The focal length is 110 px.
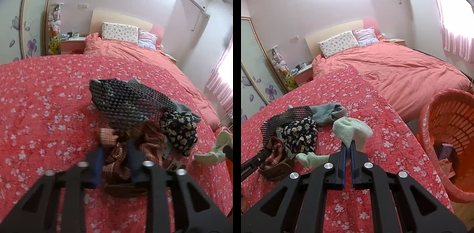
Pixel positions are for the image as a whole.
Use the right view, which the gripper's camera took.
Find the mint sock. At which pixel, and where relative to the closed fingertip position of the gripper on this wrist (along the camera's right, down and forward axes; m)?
[351, 131], offset (0.002, -0.020, -0.009)

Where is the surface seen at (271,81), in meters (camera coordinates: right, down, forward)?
(-1.512, -0.622, 1.453)

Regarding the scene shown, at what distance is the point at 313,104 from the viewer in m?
0.279

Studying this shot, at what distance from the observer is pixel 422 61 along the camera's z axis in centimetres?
85.9

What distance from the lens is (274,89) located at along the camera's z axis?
4.887 ft

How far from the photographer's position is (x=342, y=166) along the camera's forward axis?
80mm

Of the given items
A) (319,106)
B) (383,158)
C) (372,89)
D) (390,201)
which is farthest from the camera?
(372,89)

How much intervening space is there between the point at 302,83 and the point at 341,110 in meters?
1.867

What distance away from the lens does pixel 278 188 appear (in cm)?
4.5

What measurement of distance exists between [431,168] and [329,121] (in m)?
0.189

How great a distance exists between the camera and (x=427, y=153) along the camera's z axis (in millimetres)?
135

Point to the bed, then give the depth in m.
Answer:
(366, 111), 0.215 m

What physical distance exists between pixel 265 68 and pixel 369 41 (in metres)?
1.929

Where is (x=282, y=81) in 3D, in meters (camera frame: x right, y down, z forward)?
(-1.511, -0.714, 1.772)

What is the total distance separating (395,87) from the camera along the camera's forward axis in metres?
0.642

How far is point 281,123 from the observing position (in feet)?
0.670

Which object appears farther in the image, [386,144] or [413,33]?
[413,33]

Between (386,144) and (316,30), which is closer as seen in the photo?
(386,144)

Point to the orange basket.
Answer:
(460, 114)

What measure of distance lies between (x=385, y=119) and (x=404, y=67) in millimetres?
866
